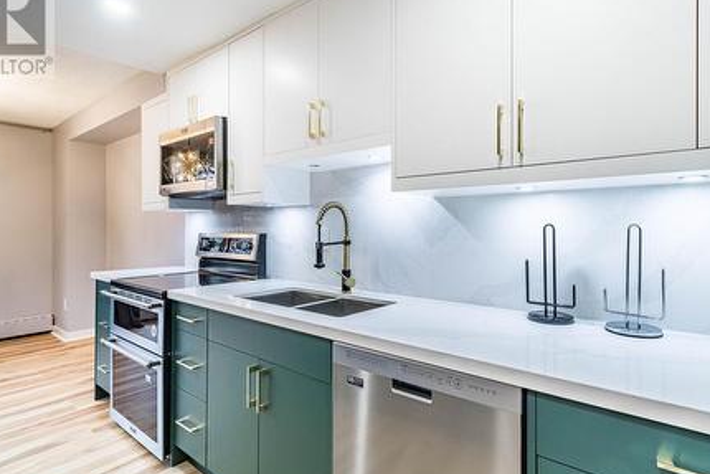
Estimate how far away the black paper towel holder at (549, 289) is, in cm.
141.5
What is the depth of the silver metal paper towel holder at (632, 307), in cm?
126.8
